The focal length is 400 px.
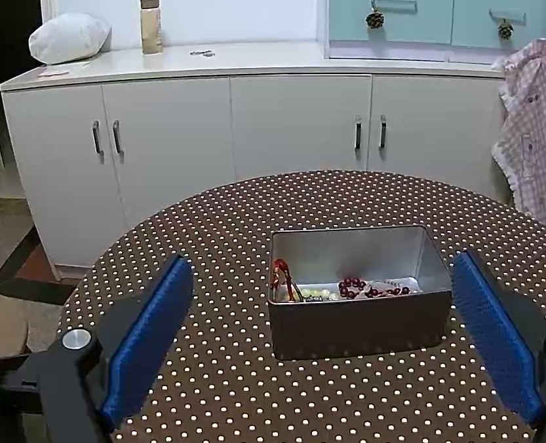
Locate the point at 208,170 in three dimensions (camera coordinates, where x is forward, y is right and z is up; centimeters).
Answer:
(113.9, -18.6, 14.2)

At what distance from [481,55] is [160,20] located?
3.526 feet

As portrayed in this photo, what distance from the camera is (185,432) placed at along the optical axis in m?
0.262

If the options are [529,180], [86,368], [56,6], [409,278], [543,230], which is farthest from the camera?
[56,6]

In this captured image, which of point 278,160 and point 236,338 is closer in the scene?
point 236,338

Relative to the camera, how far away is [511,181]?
106.7 centimetres

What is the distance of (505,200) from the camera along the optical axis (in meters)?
1.172

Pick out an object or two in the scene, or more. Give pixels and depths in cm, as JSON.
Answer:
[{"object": "open metal tin", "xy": [360, 326], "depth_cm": 29.4}, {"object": "white cabinet", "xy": [255, 133], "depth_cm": 107.6}]

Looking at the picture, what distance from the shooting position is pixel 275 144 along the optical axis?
109.0cm

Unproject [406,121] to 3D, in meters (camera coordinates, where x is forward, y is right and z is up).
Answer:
(1.042, 0.364, 0.271)

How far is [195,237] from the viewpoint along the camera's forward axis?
46.9 centimetres

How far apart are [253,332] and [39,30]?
1364 mm

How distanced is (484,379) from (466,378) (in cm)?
1.5

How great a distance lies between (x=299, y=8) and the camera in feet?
4.300

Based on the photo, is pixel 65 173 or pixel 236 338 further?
pixel 65 173

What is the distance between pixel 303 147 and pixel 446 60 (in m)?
0.499

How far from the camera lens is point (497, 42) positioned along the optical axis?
98.5 centimetres

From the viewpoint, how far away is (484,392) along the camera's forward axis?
264 mm
